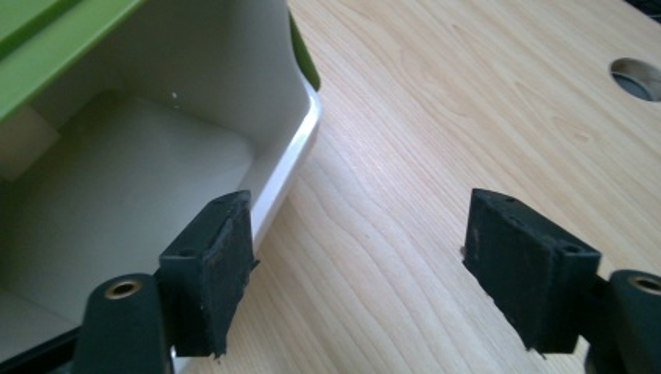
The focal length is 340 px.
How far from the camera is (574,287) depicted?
68mm

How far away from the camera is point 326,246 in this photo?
0.192m

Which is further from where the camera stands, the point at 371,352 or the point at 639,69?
the point at 639,69

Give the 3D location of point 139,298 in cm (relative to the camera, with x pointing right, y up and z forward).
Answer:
(-3.5, -2.1, 6.2)

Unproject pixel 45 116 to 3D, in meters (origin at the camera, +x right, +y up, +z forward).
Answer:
(-0.171, 0.043, 0.202)

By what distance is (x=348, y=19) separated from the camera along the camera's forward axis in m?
0.284

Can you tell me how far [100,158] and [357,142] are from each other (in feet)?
0.524

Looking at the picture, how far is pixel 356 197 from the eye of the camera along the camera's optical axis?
0.208 metres

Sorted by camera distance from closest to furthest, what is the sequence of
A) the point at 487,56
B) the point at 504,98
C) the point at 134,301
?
the point at 134,301 → the point at 504,98 → the point at 487,56

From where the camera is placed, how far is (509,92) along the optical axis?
0.850 feet

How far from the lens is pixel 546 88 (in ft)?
0.869

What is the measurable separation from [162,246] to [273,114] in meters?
0.095

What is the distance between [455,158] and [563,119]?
0.098 metres

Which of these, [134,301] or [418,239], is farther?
[418,239]

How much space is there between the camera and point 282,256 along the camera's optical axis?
7.37 inches

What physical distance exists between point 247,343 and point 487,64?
0.869 ft

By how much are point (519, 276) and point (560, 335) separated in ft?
0.045

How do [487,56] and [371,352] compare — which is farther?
[487,56]

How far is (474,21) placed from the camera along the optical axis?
0.297 m

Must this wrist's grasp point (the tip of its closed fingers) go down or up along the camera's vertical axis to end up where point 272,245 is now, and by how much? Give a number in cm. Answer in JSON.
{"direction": "down", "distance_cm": 2.6}

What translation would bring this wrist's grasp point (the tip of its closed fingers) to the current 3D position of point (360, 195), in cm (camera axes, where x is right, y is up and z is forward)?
(1.0, 0.1, 9.6)

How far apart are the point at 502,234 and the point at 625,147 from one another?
0.238m

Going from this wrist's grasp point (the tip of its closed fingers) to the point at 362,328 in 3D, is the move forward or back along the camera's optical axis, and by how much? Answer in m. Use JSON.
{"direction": "forward", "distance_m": 0.061}

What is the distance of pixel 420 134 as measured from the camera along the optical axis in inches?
9.19

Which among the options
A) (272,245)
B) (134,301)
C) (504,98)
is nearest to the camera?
(134,301)

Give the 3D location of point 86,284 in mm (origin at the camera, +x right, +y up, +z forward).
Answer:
(-123, -50, 170)

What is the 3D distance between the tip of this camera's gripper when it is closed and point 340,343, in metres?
0.092
